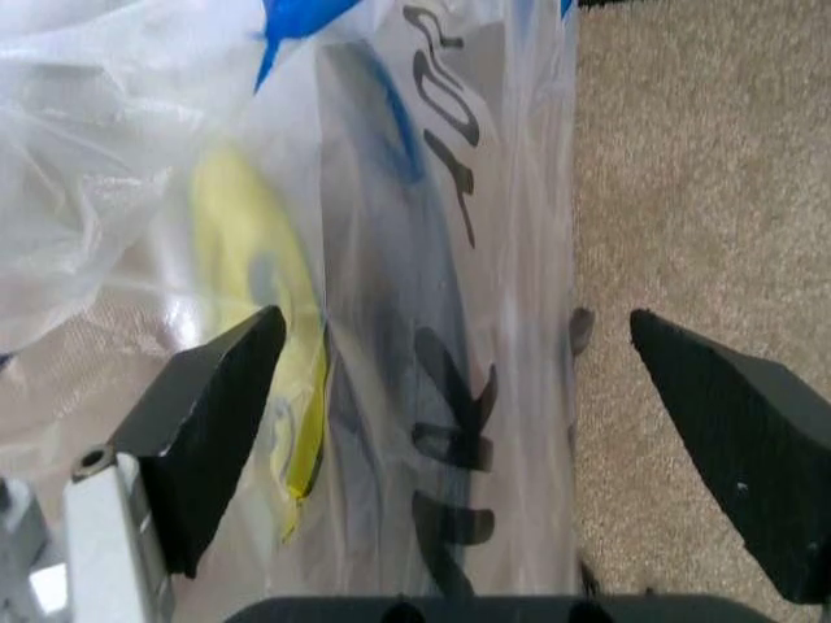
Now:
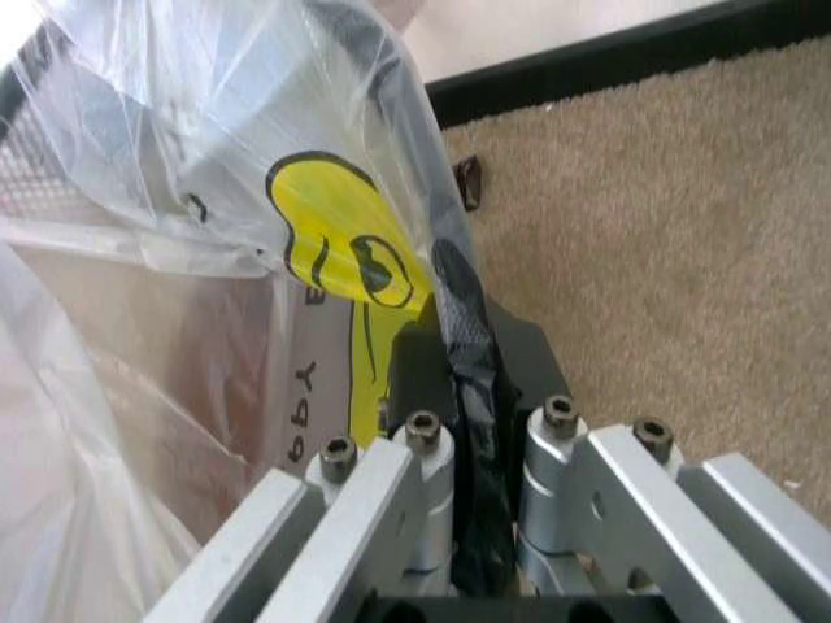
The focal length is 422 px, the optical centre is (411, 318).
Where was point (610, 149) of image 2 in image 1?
[632, 79]
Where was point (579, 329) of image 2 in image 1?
[585, 295]
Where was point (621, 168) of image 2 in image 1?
[643, 104]
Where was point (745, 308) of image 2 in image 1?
[767, 287]
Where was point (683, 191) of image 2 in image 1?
[712, 141]
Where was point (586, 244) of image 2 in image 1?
[597, 195]
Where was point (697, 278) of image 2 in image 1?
[719, 248]
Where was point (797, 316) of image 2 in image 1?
[822, 301]
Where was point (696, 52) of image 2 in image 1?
out of view
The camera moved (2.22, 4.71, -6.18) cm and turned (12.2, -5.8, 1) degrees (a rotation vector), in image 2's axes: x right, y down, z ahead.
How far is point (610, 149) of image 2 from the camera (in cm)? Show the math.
In image 1: (632, 79)
Lens distortion: small, but non-square pixels can throw off triangulation
Depth by eye ≈ 42.0 cm
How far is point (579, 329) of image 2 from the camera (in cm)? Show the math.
In image 1: (585, 295)
Lens distortion: small
Without the rotation = (585, 295) rotated by (-12.2, 5.8, -1) degrees = (640, 383)
Shift in x = 640 - 579 = 61 px
Pixels from centre = 640 - 411 = 229 px
Depth = (focal length * move right - pixels from centre * move ahead) / shift = (422 * 2.22 - 229 * (-6.18)) / 61 = (936.84 - (-1415.22)) / 61 = 2352.06 / 61 = 38.6 cm
